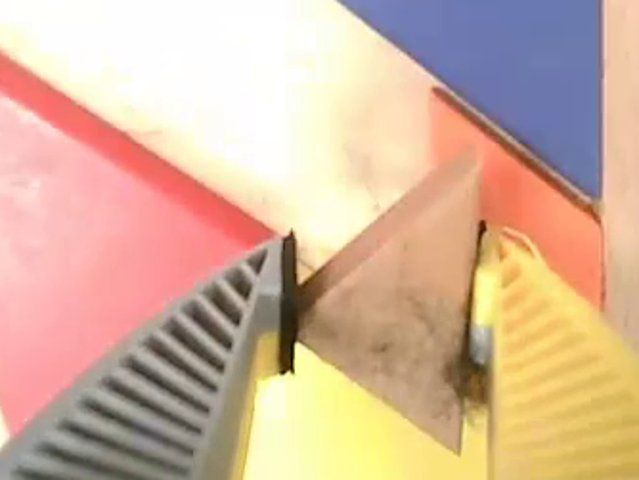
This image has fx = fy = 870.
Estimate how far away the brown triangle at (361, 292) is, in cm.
11.8
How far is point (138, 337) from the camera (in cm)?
10.2
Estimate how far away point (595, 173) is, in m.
0.132
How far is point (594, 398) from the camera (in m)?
0.096
